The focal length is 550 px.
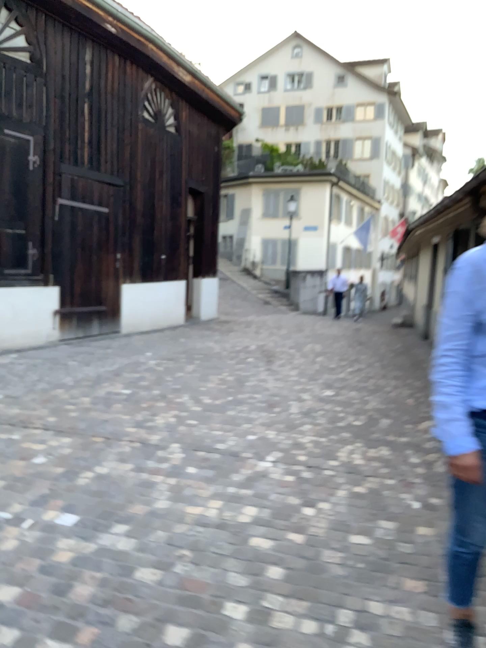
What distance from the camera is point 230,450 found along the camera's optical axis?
373 cm

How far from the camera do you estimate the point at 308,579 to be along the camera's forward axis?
2258 mm

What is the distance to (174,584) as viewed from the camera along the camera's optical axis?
2.20 m

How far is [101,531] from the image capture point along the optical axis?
8.51ft

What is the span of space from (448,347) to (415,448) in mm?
2471

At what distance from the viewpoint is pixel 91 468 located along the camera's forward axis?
3342 millimetres

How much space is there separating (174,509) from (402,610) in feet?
4.07

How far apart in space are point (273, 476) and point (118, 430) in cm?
136

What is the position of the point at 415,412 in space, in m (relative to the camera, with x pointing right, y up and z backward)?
(1.52, -0.84, -4.78)

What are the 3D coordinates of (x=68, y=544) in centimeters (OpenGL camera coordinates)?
(-79, -103, -247)

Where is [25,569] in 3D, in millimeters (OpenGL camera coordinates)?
(-902, -1052, -2270)

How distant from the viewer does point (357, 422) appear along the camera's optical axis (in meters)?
4.43

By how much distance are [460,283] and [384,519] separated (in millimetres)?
1635

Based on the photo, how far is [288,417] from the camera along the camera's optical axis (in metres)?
4.53

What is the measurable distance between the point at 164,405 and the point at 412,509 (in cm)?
249

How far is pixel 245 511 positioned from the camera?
2838 mm

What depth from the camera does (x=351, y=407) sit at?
488 centimetres

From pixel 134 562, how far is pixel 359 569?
97cm
